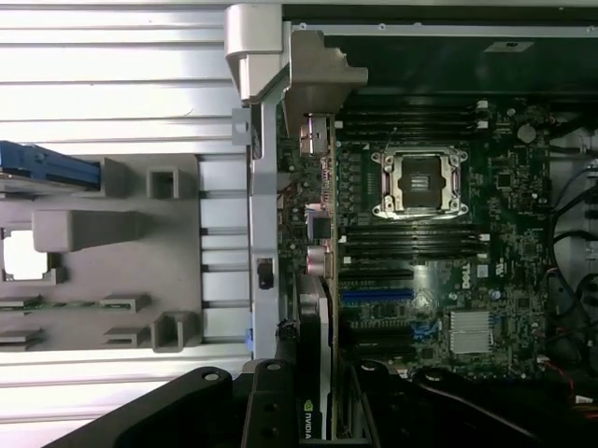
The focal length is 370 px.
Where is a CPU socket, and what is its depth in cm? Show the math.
Position in the image: (420, 176)
Opposite edges: (382, 184), (460, 182)
Size in the image = sqrt((460 - 382)**2 + (184 - 182)**2) = 78 px
Physical size ~ 8.3 cm
Distance = focal length * physical size / size in the image = 370 * 8.3 / 78 = 39.4 cm
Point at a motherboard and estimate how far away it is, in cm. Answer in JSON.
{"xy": [420, 217], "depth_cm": 38.5}
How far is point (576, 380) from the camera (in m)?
0.387
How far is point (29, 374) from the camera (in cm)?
40.0
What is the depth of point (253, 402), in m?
0.086
